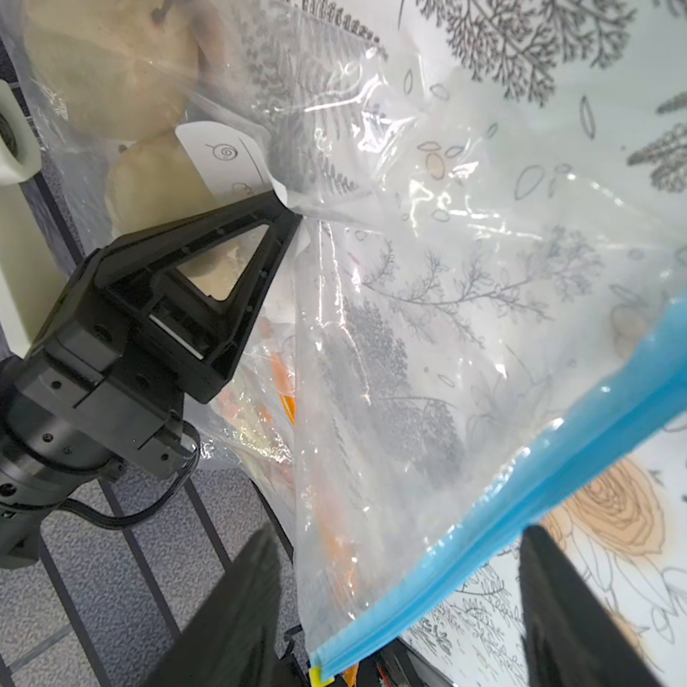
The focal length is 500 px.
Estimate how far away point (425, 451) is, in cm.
21.3
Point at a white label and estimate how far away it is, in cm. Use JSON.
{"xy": [223, 153], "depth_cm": 20.9}
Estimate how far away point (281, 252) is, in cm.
22.4
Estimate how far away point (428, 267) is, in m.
0.16
